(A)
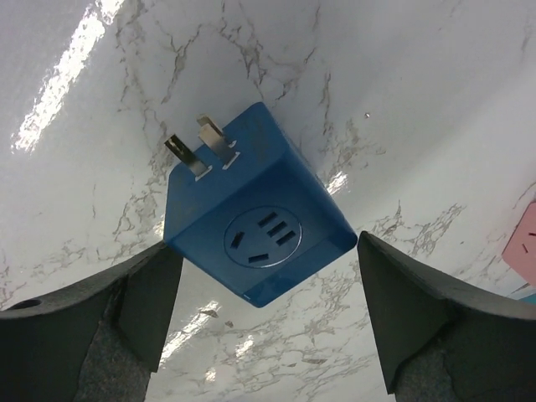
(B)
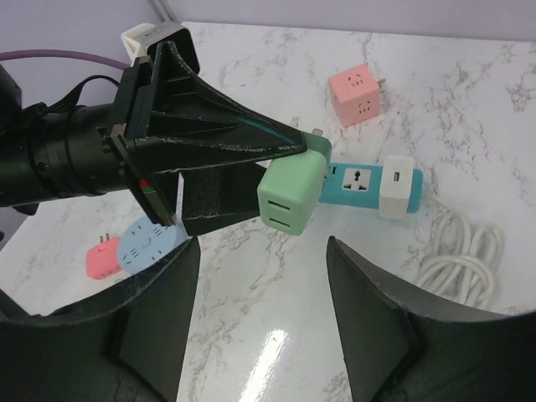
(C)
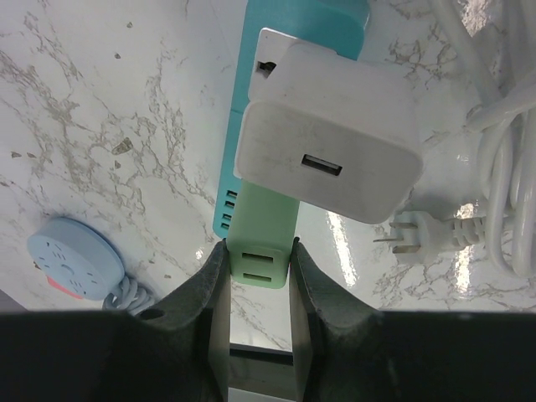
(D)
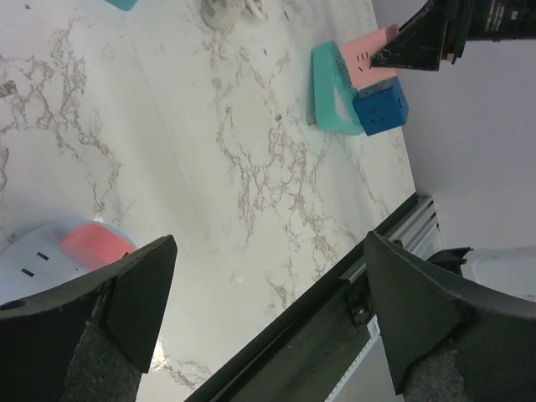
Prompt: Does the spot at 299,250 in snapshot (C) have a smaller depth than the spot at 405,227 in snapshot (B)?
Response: yes

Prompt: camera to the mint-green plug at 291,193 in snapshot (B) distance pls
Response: 0.159 m

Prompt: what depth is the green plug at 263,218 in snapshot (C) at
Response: 0.131 m

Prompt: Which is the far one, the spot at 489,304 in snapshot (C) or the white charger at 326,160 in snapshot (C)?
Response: the spot at 489,304 in snapshot (C)

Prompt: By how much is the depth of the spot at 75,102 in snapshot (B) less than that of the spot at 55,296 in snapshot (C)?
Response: 0.302 m

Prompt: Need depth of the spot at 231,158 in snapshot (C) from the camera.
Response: 0.182 m

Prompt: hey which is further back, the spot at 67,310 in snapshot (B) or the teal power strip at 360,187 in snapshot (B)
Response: the teal power strip at 360,187 in snapshot (B)

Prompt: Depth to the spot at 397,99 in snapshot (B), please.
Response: 0.513 m

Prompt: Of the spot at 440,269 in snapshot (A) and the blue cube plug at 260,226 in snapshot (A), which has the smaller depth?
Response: the blue cube plug at 260,226 in snapshot (A)

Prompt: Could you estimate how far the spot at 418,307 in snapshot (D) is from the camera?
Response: 0.095 m

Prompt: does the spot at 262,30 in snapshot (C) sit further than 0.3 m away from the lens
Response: no

